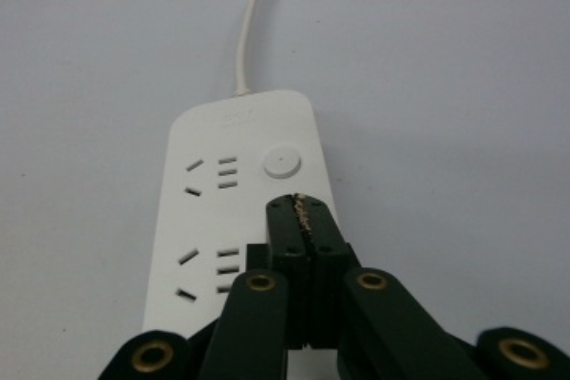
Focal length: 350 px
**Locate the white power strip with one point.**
(239, 214)

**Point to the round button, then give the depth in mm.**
(284, 163), 134 millimeters

